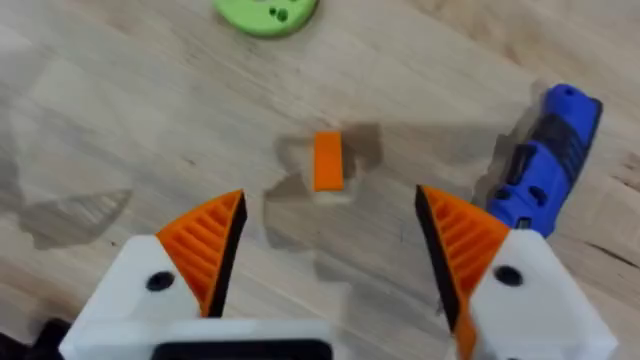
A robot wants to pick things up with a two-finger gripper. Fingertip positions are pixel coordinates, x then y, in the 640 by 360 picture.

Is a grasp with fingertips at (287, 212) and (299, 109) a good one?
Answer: No

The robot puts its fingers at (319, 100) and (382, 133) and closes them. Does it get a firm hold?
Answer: No

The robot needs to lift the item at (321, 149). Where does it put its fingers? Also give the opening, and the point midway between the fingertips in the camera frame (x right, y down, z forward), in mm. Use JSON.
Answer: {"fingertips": [[300, 160], [356, 157]], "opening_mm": 41, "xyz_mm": [3, -12, 268]}

